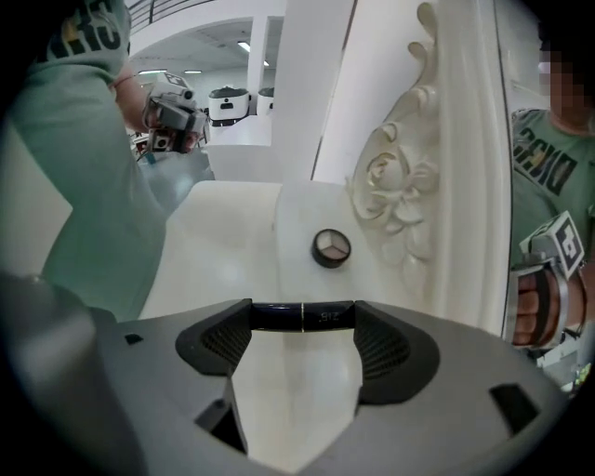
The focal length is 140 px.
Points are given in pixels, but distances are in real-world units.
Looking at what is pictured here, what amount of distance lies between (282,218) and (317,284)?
0.357ft

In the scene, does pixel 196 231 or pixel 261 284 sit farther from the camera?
pixel 196 231

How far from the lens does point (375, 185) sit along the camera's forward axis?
15.0 cm

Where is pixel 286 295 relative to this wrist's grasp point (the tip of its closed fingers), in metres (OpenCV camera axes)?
(-0.007, 0.013, 0.038)

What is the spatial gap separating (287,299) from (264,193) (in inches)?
12.28

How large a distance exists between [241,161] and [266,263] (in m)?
0.676

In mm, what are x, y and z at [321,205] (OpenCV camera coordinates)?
(37, -50, 235)

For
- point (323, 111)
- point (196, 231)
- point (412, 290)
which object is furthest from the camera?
point (323, 111)

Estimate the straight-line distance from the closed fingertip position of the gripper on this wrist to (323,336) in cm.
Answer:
6.2

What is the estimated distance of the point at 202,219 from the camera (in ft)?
0.996

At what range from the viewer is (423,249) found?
0.331 feet

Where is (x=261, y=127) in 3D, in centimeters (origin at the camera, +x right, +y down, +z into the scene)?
(-27.8, -78.3, 85.8)

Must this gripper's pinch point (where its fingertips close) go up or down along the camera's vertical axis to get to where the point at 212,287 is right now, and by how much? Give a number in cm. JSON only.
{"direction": "down", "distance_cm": 4.2}

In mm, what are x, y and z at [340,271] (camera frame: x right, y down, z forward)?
(51, 45, 166)

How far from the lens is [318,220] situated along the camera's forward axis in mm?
212

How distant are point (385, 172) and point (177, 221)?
439 mm

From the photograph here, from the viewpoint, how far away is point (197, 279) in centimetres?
22.3

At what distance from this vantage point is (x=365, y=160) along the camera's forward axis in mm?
180

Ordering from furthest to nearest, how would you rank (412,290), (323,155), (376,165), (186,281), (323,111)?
(323,155)
(323,111)
(186,281)
(376,165)
(412,290)

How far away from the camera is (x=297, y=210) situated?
0.223 metres

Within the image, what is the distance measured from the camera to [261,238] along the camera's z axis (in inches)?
11.45

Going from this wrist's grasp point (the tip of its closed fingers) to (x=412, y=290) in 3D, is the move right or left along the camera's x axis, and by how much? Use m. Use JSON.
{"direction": "right", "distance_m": 0.114}

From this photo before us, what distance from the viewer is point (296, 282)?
154 mm

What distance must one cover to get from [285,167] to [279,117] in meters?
0.260

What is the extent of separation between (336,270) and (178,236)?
0.348 meters

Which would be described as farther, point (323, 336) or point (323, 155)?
point (323, 155)

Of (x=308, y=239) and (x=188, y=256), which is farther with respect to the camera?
(x=188, y=256)
